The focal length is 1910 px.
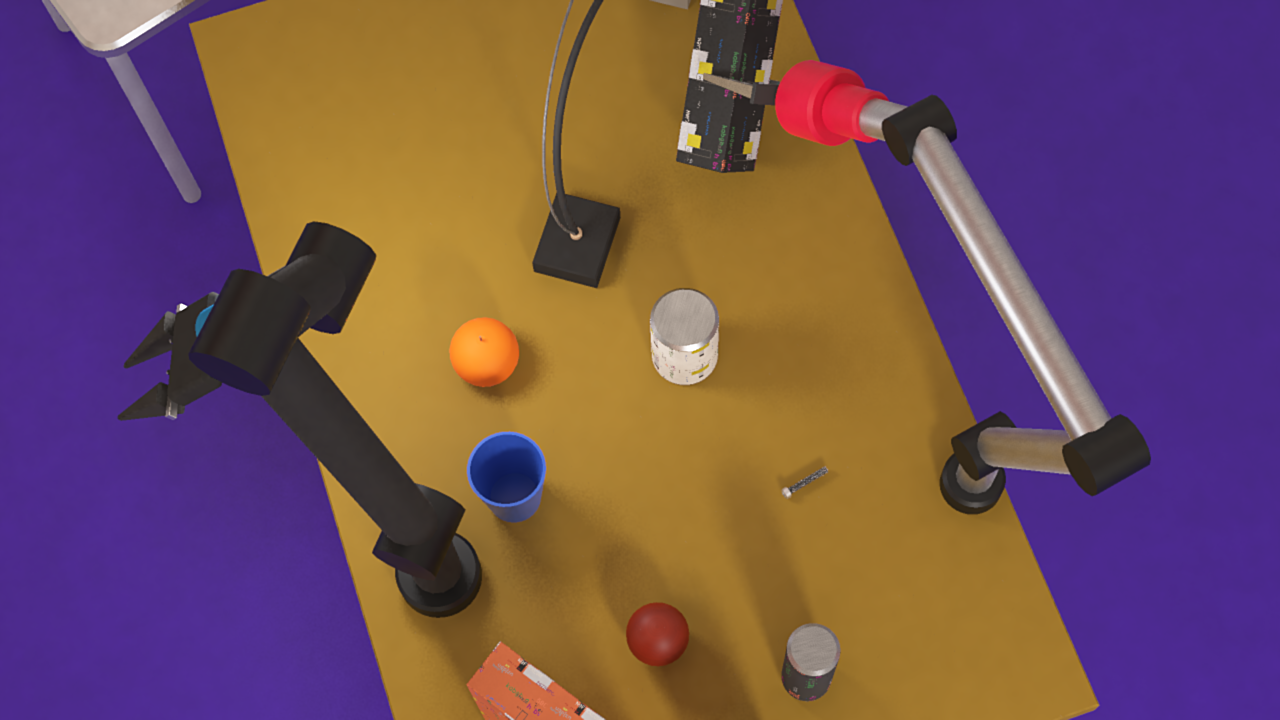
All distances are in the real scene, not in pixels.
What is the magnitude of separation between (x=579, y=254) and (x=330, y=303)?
1.925 feet

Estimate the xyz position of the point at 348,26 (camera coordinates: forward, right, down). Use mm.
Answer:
(2319, -354, -406)

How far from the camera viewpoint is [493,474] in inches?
81.89

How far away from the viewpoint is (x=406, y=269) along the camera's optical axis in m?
2.198

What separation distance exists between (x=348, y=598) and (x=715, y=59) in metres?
0.995

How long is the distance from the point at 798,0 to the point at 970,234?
128.7cm

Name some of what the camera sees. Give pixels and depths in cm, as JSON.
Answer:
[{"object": "cup", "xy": [508, 475], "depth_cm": 209.9}, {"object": "bolt", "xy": [803, 482], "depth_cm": 208.2}]

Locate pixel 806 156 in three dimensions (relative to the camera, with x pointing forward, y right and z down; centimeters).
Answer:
(223.8, 19.5, -23.9)

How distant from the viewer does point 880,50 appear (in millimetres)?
2975

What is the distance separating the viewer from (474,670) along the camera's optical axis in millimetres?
2025

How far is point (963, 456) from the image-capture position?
195.7 cm

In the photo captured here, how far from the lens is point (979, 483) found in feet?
6.607

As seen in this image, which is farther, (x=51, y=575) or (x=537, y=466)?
(x=51, y=575)

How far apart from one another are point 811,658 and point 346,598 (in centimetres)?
98.1

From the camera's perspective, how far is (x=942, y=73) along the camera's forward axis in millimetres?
2957

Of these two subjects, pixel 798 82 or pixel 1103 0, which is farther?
pixel 1103 0

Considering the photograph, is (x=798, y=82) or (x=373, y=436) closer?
(x=373, y=436)

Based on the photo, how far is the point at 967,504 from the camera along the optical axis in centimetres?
204.4
